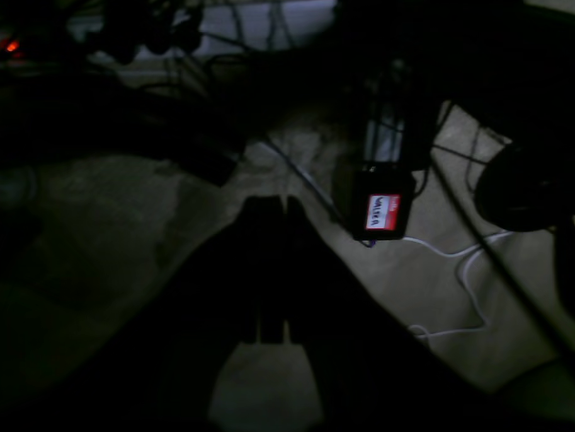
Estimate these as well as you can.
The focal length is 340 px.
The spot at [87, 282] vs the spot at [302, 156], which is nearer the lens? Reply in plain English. The spot at [302, 156] is closer.
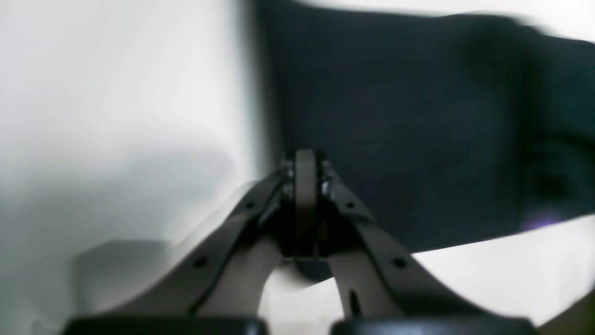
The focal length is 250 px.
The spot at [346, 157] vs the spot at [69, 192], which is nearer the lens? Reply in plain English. The spot at [69, 192] is closer.
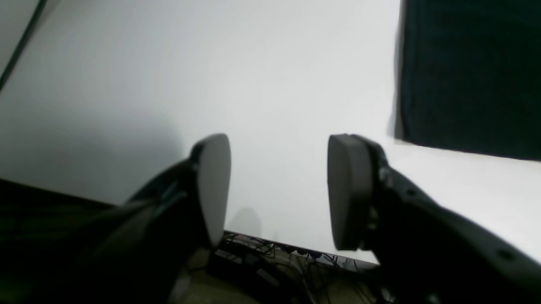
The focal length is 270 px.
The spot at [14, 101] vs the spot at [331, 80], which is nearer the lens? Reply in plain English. The spot at [331, 80] is closer.
